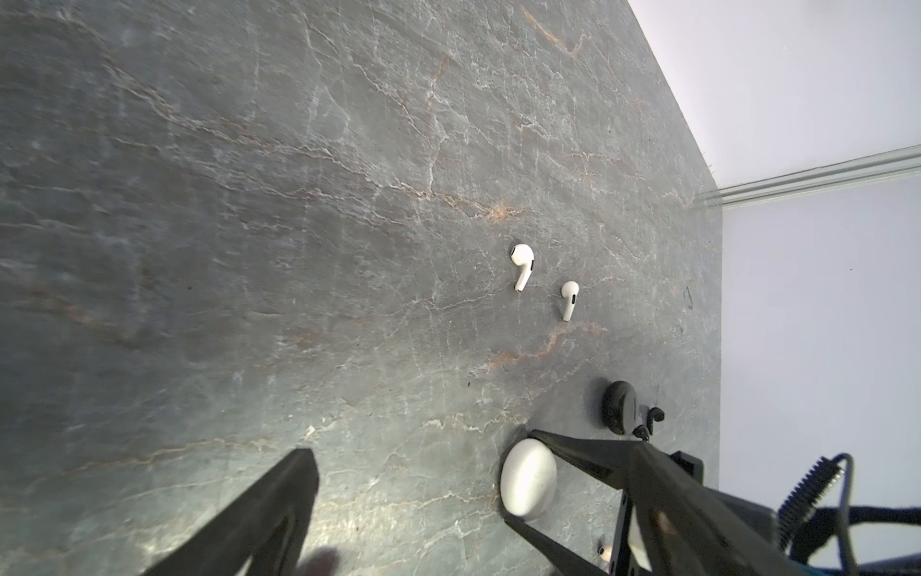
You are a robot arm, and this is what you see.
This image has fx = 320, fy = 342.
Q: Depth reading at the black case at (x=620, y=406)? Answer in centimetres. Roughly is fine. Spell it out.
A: thirty-two centimetres
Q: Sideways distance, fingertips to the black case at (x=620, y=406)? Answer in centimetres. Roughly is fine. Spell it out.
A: fifteen centimetres right
